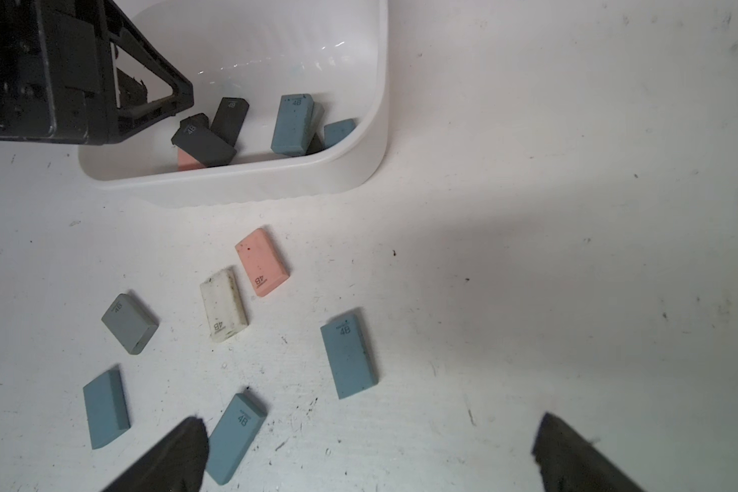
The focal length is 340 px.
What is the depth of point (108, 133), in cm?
16.3
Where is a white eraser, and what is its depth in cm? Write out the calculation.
Pixel: (221, 293)
Edge pixels: (213, 274), (231, 336)
Size in pixels = sqrt((231 - 213)**2 + (336 - 274)**2) = 65 px
True size ~ 4.7 cm
Distance from the camera = focal length * true size / size in pixels = 340 * 4.7 / 65 = 24.6 cm
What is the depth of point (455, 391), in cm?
20.4
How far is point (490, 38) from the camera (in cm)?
27.5
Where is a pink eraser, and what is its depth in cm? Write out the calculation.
Pixel: (261, 262)
Edge pixels: (247, 236), (274, 288)
Size in pixels = sqrt((274 - 247)**2 + (288 - 236)**2) = 59 px
True size ~ 4.6 cm
Distance from the camera = focal length * true size / size in pixels = 340 * 4.6 / 59 = 26.5 cm
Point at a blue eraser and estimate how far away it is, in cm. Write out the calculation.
Pixel: (238, 427)
Edge pixels: (214, 428), (248, 448)
Size in pixels = sqrt((248 - 214)**2 + (448 - 428)**2) = 39 px
True size ~ 2.7 cm
Distance from the camera = focal length * true size / size in pixels = 340 * 2.7 / 39 = 23.5 cm
